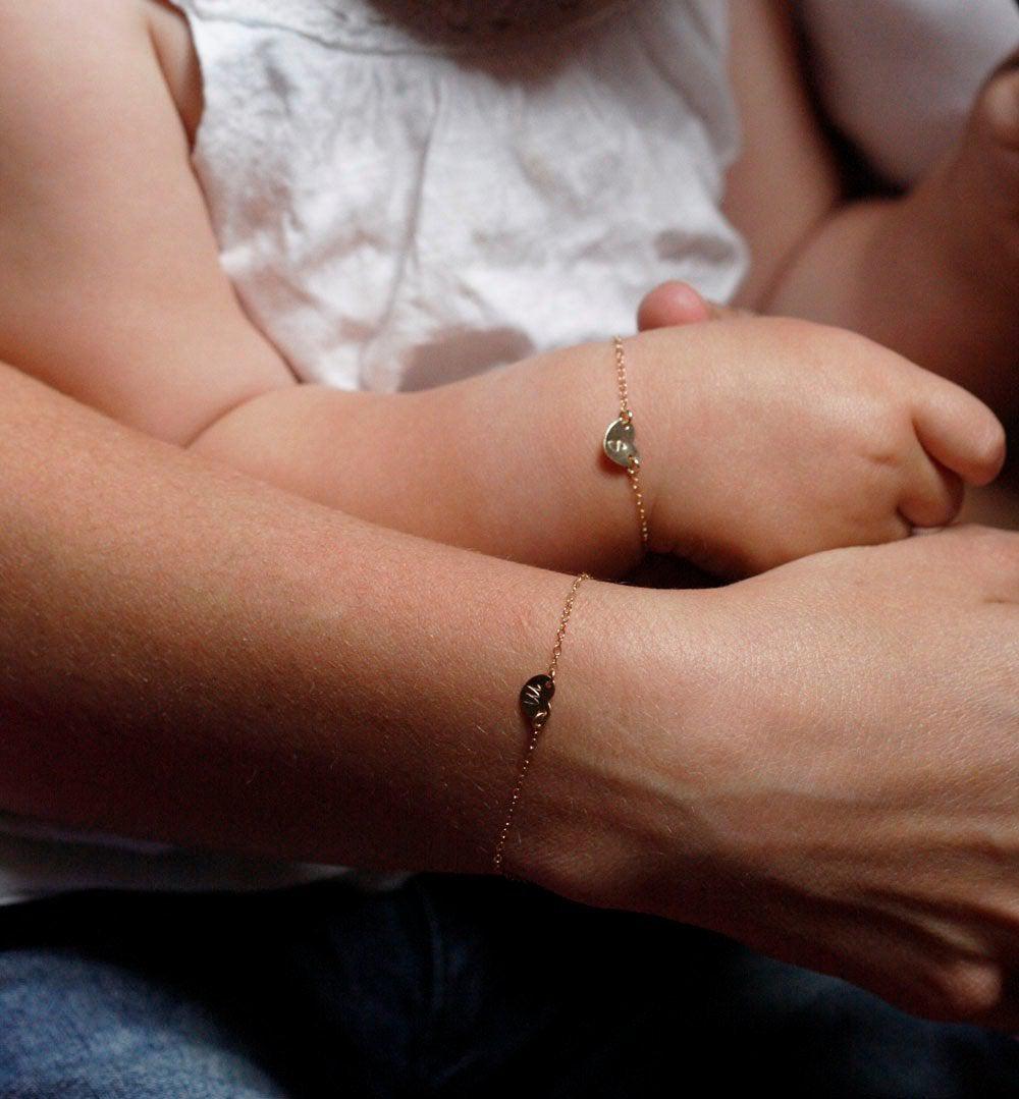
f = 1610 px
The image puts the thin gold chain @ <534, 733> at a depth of 27.5 centimetres.
